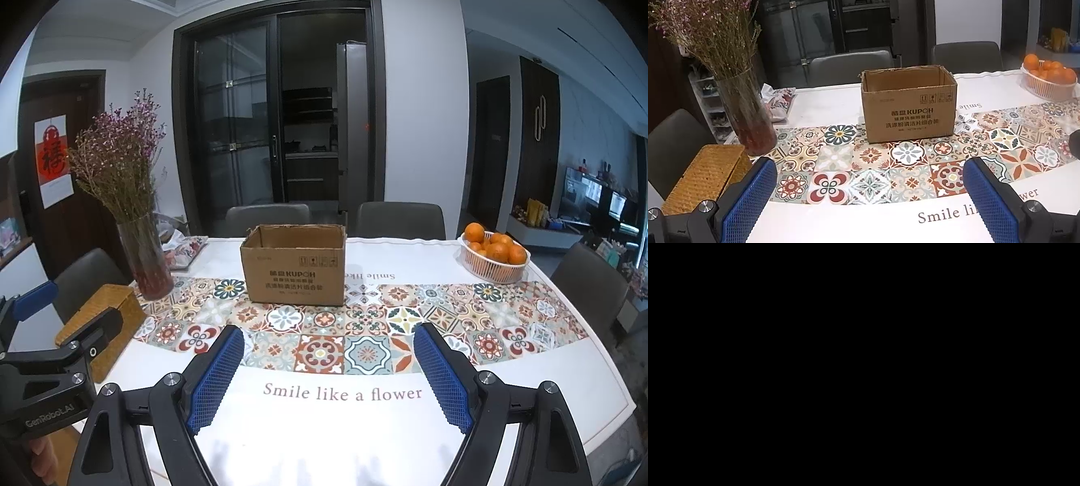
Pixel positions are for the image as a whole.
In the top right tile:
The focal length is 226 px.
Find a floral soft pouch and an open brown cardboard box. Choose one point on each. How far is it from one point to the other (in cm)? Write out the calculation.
Floral soft pouch: at (779, 104), depth ≈ 74.8 cm
Open brown cardboard box: at (909, 110), depth ≈ 53.6 cm
Offset in the image plane ≈ 41.3 cm
Depth offset = 74.8 - 53.6 = 21.2 cm
Total distance = √(offset in the image plane² + depth offset²) = √(41.3² + 21.2²) = 46.4 cm
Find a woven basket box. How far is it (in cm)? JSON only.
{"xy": [707, 176], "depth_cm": 38.5}
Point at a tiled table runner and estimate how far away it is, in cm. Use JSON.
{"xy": [872, 165], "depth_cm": 52.2}
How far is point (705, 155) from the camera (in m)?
0.449
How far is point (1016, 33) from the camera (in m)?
2.770
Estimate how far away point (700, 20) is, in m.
0.386
